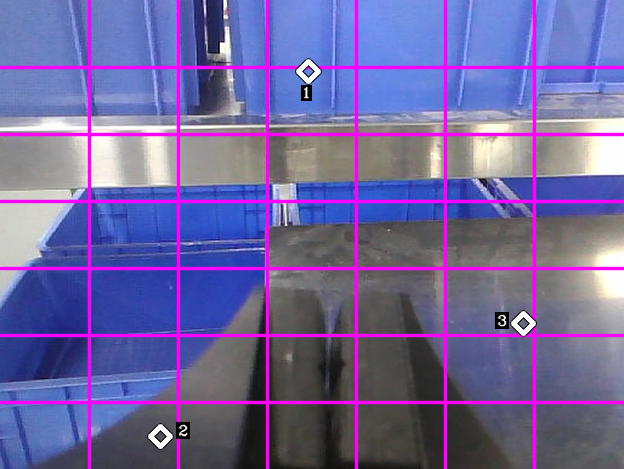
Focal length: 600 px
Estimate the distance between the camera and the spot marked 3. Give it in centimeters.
47.1 cm
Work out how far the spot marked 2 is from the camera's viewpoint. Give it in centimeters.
7.0 cm
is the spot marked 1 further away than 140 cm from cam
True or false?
false
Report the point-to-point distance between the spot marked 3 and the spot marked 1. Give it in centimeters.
29.8 cm
